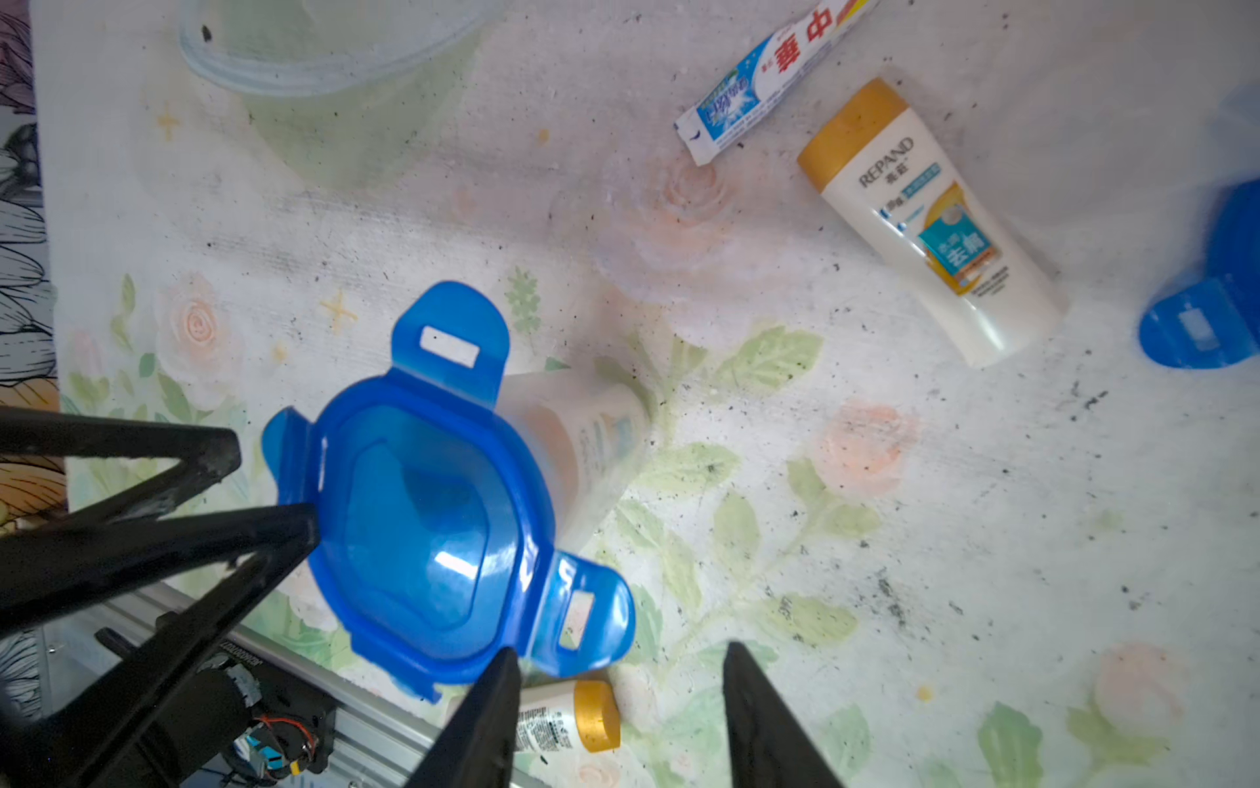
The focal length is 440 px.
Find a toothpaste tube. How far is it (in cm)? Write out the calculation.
Location: (785, 56)
Edges: (755, 48), (791, 86)
Size in pixels = sqrt((791 - 755)**2 + (86 - 48)**2) = 52 px
True size ~ 2.2 cm
Distance = focal length * true size / size in pixels = 440 * 2.2 / 52 = 18.6 cm
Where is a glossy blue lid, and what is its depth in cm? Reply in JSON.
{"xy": [443, 578], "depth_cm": 11.6}
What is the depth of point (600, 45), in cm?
22.1
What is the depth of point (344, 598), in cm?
13.0
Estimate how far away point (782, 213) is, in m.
0.212
